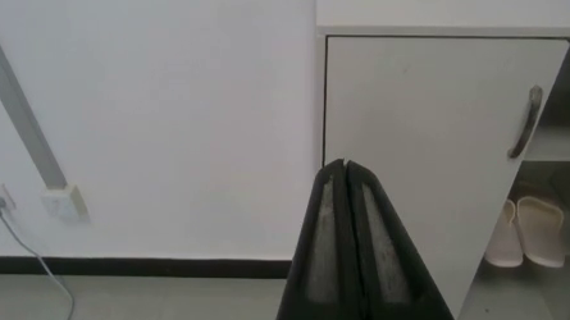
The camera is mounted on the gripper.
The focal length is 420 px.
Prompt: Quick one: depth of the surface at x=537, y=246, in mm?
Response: 795

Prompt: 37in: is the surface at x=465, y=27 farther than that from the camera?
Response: no

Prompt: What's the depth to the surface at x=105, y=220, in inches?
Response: 45.5

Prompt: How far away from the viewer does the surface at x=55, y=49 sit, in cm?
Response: 86.9

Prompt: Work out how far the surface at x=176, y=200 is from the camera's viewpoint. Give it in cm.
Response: 109.3

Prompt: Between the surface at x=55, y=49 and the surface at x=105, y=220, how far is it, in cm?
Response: 48.0

